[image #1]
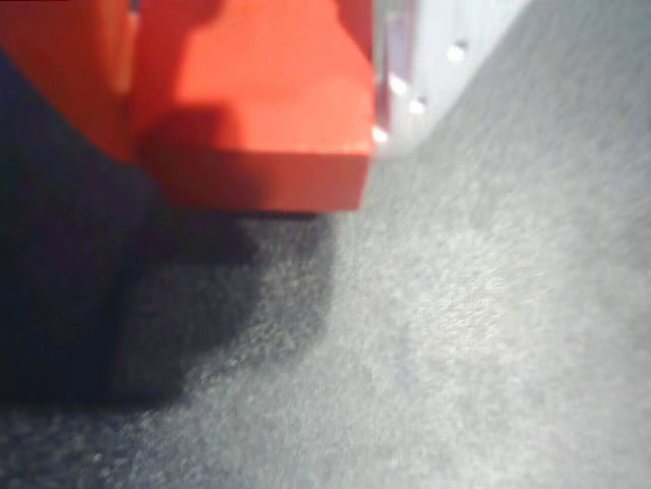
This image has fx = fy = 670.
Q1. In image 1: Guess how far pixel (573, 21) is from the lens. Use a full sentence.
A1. From where the picture was taken, pixel (573, 21) is about 14.6 centimeters away.

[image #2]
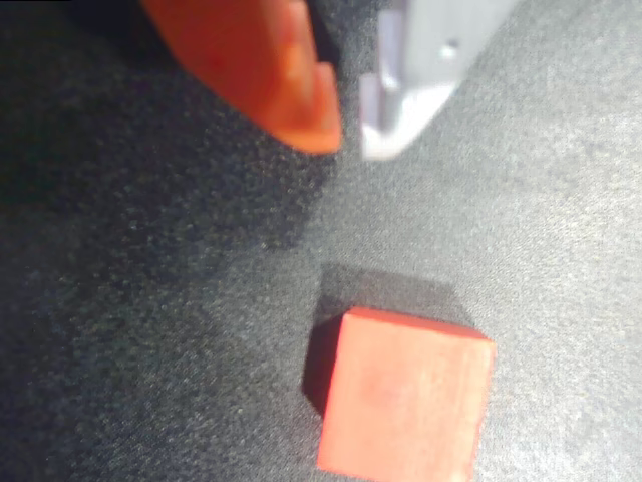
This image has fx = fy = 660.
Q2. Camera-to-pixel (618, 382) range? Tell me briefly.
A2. The scene depth at pixel (618, 382) is 10.9 centimeters.

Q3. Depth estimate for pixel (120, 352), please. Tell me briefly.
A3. The camera sees pixel (120, 352) at a depth of 10.3 centimeters.

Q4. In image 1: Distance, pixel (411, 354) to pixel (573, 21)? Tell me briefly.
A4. The distance from pixel (411, 354) to pixel (573, 21) is 8.3 centimeters.

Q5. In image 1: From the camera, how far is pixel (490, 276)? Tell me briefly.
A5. The range from the camera to pixel (490, 276) is 14.2 centimeters.

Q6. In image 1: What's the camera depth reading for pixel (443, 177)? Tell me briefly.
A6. The range from the camera to pixel (443, 177) is 14.6 centimeters.

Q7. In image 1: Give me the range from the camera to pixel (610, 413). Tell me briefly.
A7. Measured from the camera, pixel (610, 413) is 13.4 centimeters away.

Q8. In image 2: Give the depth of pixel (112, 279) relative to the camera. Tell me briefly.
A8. Pixel (112, 279) is at a depth of 10.4 centimeters.

